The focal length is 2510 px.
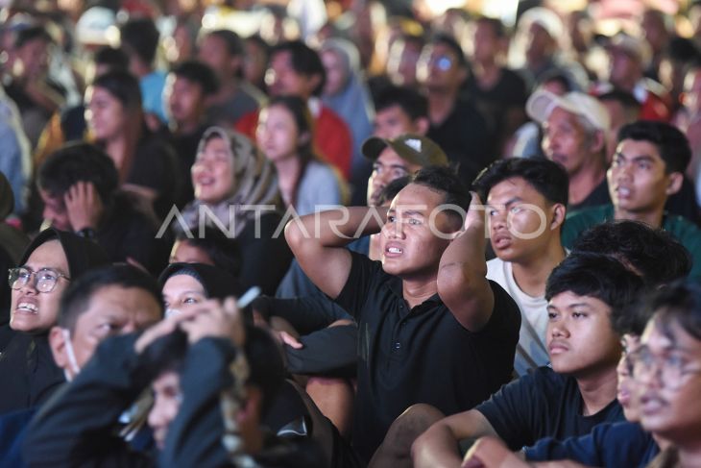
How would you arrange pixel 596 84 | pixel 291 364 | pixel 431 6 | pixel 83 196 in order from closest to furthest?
1. pixel 291 364
2. pixel 83 196
3. pixel 596 84
4. pixel 431 6

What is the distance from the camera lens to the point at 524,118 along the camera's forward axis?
18328mm

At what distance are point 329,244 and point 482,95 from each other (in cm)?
1078

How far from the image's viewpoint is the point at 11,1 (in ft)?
70.6

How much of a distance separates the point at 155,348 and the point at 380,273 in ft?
10.1

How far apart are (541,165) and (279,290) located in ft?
5.44

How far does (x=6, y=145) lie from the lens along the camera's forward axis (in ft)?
45.0

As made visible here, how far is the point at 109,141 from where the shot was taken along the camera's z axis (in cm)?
1390

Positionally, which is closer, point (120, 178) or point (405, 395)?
point (405, 395)

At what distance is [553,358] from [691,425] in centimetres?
148

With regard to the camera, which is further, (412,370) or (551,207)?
(551,207)

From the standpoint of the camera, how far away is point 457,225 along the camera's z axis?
8.24 m

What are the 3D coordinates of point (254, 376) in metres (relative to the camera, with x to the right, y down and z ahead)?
(-0.21, 0.31, 5.53)

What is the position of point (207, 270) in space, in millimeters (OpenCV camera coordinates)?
(-448, 115, 7867)

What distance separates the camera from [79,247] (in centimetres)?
809

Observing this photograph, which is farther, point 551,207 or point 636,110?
point 636,110

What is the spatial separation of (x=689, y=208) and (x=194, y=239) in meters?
3.67

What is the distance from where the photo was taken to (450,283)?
7.33m

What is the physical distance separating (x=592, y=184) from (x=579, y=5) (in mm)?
13960

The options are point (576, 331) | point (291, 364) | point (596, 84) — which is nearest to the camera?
point (576, 331)

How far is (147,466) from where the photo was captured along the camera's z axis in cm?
564

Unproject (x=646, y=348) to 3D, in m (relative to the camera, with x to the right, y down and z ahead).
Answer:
(0.65, 0.25, 5.47)

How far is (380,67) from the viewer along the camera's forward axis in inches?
861
